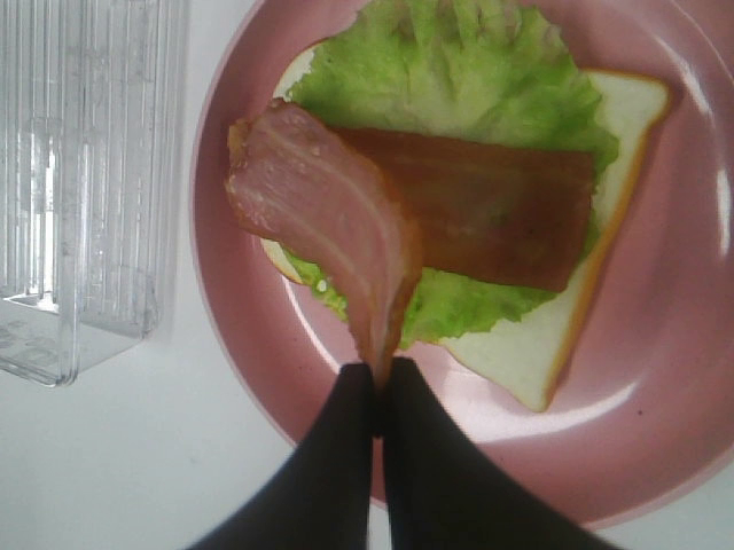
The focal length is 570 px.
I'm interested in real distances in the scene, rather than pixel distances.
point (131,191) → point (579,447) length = 8.8 inches
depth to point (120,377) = 11.6 inches
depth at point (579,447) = 7.6 inches
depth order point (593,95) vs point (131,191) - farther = Point (131,191)
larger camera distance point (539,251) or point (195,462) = Point (195,462)
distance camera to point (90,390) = 12.0 inches
